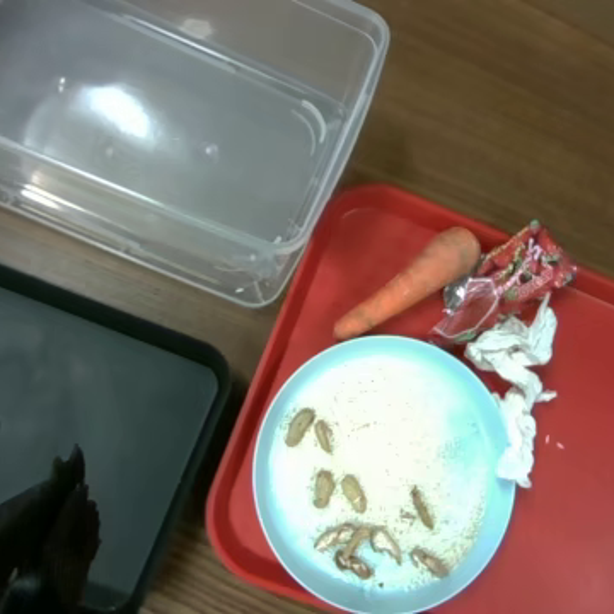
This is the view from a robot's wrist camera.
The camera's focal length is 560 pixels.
### Which way should I slide the picture under the crop box to centre the orange carrot at <447, 258>, right or left? Return JSON.
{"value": "left"}

### Pushed sideways the long way to the frame's border, which border does the orange carrot at <447, 258> hit, left or right? Return JSON.
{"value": "left"}

